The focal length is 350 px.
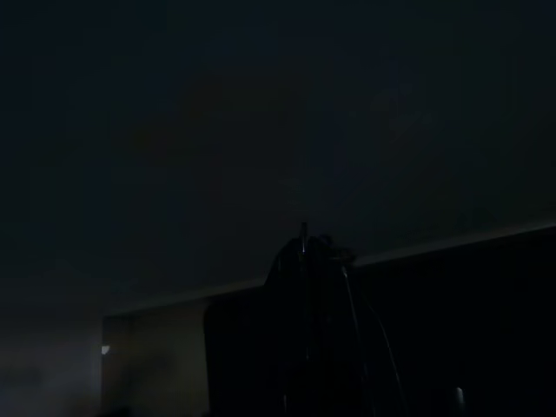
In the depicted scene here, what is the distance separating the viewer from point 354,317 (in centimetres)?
7.2
